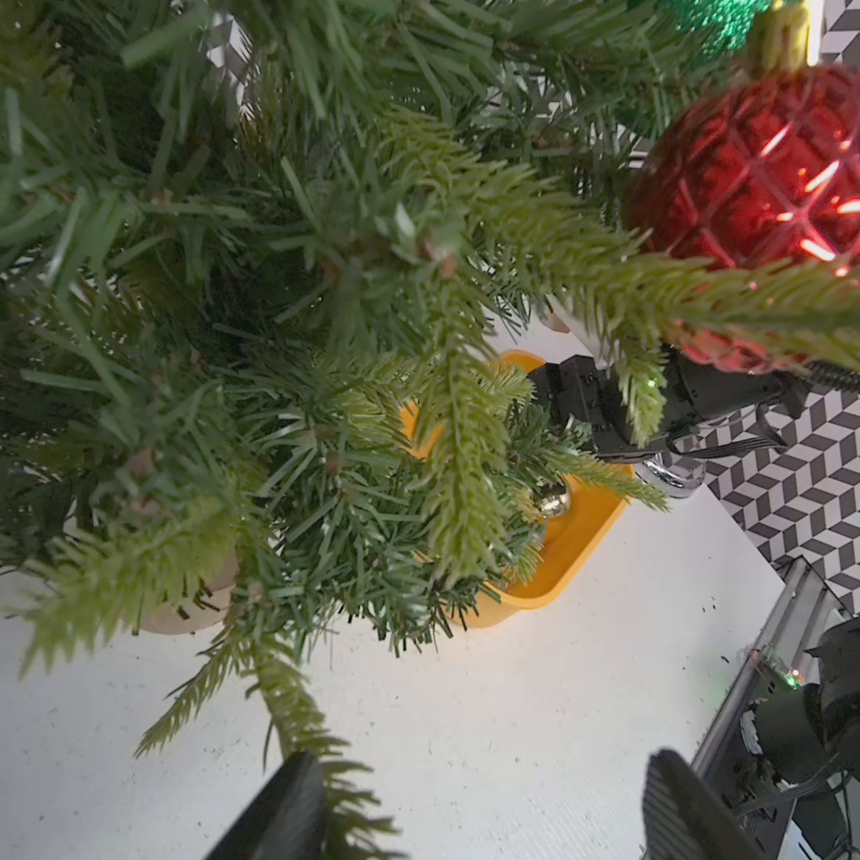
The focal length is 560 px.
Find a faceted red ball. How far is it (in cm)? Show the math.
Location: (794, 168)
Opposite edges: (775, 260), (791, 73)
Size in pixels = √((791 − 775)² + (260 − 73)²) = 188 px
Real size ≈ 3.2 cm
Distance = focal length × real size / size in pixels = 560 × 3.2 / 188 = 9.5 cm
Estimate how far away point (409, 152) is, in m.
0.126
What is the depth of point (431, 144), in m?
0.126
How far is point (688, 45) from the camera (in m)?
0.142
